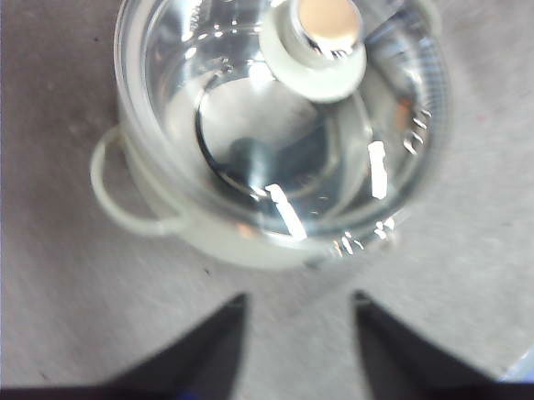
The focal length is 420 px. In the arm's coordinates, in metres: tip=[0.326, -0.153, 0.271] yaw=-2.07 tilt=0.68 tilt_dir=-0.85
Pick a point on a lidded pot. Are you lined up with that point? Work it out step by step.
Lidded pot: pixel (274, 138)
Going straight down, the gripper lands at: (224, 326)
Gap right in the picture ≈ 0.040 m
Gap up in the picture ≈ 0.181 m
Picture right, in the arm's axes = (cos(yaw), sin(yaw)) = (cos(-2.07), sin(-2.07)) = (-0.479, -0.878)
Picture up, in the arm's axes = (-sin(yaw), cos(yaw)) = (0.878, -0.479)
Move = gap right × picture right + gap up × picture up = 0.040 × (-0.479, -0.878) + 0.181 × (0.878, -0.479) = (0.140, -0.122) m
Goal = tip + move = (0.326, -0.153) + (0.140, -0.122) = (0.466, -0.275) m
Length of the move = √(0.140² + (-0.122)²) = 0.186 m
Lined up (within 0.02 m)? 0.186 ≥ 0.02, so no
